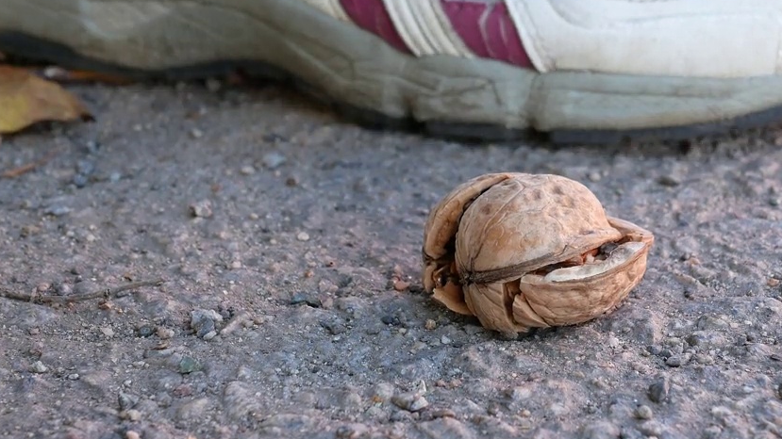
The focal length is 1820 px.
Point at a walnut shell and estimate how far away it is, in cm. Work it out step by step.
Position in the image: (530, 252)
Edge pixels: (424, 245), (646, 262)
Size in the image = √((646 - 424)² + (262 - 245)²) = 223 px
True size ≈ 3.9 cm
Depth = focal length · true size / size in the image = 1820 · 3.9 / 223 = 31.8 cm
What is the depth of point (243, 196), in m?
0.38
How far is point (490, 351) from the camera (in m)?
0.32
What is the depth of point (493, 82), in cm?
39.0
